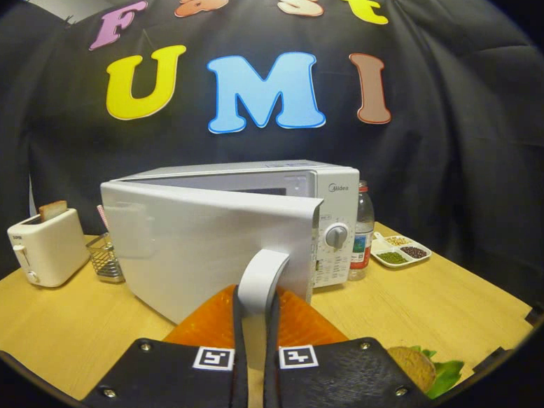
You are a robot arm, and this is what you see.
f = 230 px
| the plastic bottle at pixel (363, 230) camera depth (mm) | 386 |
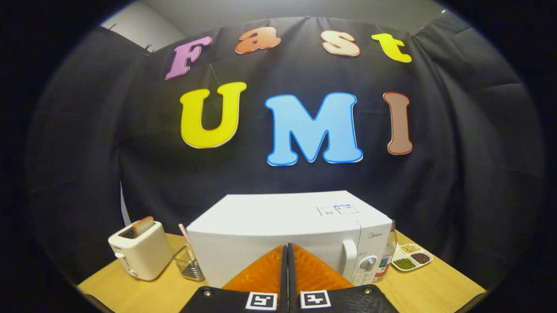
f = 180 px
| the microwave at pixel (281, 227) camera depth (mm) | 288 |
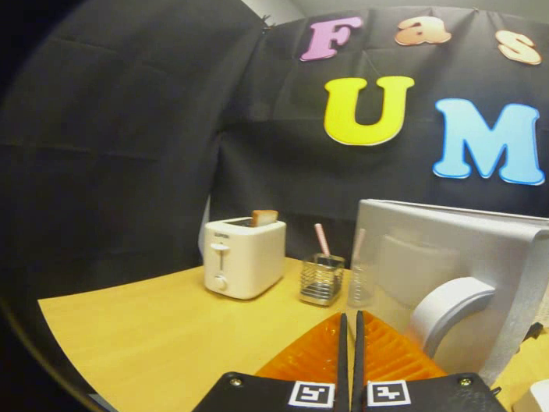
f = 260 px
| point (263, 161) camera depth (mm) | 952 |
